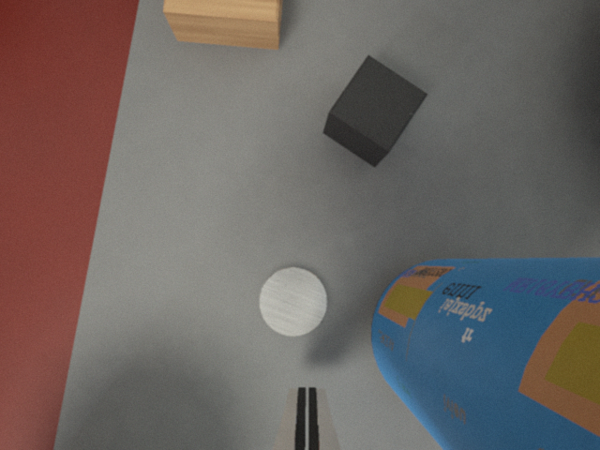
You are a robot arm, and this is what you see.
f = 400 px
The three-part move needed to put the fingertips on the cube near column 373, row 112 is 2.1cm right, 9.0cm up and 0.3cm forward.
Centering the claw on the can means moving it 2.9cm right and 3.6cm up.
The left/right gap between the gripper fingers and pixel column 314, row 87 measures 0.3cm right.
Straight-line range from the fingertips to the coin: 3.1cm.
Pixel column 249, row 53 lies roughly 12.3cm from the fingertips.
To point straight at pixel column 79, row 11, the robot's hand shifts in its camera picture up.
